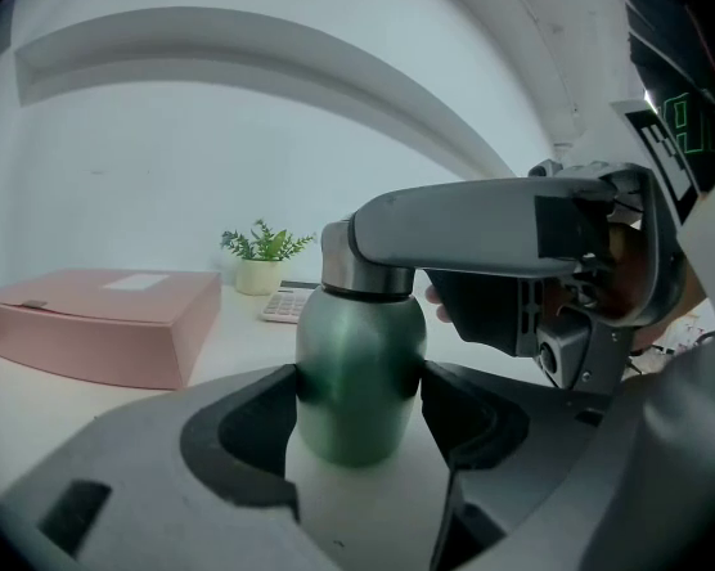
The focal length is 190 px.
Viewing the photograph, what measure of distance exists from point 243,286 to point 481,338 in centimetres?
43.8

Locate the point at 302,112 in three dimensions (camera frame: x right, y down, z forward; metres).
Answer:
(-0.163, -0.506, 0.435)

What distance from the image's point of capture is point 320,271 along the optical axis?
0.580m

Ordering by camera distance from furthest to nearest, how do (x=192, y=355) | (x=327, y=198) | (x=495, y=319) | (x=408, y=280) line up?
(x=327, y=198), (x=192, y=355), (x=495, y=319), (x=408, y=280)

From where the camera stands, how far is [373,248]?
0.206 ft

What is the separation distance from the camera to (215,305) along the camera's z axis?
0.263 meters

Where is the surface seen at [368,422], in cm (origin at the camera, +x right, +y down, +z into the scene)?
(0.5, 6.1, 7.7)

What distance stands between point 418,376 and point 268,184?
21.60 inches

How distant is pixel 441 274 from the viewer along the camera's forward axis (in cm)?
10.9

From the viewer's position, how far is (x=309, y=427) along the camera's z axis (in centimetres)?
8.7

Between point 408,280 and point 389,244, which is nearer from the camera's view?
point 389,244

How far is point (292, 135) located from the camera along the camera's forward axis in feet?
1.453

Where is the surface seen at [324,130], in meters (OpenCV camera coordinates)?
(-0.101, -0.468, 0.480)

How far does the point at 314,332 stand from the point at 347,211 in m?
0.562

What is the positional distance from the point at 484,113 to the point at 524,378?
3.466 ft

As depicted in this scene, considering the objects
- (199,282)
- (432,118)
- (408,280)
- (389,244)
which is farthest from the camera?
(432,118)

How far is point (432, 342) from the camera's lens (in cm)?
27.4

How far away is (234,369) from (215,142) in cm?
54.1

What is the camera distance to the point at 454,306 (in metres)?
0.112

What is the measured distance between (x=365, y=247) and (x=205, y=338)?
0.810 feet

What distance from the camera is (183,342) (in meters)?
0.130

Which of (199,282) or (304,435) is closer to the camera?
(304,435)

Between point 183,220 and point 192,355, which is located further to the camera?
point 183,220
